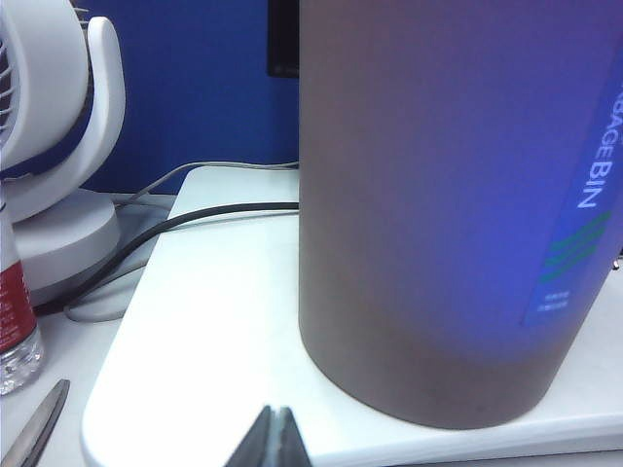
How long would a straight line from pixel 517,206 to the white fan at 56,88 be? 33.3 centimeters.
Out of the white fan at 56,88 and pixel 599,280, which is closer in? Pixel 599,280.
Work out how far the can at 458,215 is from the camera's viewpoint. 17.2 centimeters.
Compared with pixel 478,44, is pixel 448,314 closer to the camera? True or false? False.
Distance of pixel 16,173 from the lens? 41.6 centimeters.
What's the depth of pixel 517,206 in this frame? 16.6 centimeters.
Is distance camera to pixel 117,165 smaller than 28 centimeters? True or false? False.
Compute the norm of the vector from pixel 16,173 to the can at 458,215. 42.0 centimeters.
